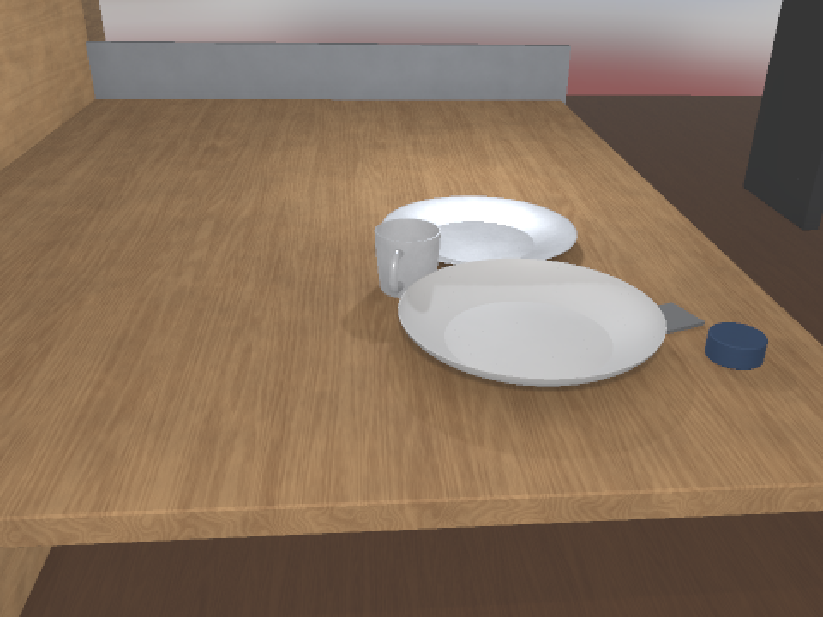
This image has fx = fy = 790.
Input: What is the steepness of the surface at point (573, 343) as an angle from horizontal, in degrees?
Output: 0 deg
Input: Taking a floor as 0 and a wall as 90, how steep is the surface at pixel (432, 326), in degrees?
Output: 26 deg
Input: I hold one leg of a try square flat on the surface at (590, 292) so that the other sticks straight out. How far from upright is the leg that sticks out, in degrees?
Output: 32 deg
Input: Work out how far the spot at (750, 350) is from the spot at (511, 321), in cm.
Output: 24.2 centimeters
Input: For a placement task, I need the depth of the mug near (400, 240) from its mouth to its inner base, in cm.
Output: 6.4 centimeters
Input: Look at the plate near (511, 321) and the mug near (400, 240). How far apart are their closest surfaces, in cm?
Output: 0.9 centimeters
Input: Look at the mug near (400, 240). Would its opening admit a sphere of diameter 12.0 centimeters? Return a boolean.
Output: False
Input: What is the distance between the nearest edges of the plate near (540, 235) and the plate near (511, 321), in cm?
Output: 1.0 centimeters
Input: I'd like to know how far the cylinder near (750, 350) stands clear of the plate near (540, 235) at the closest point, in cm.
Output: 22.5 centimeters
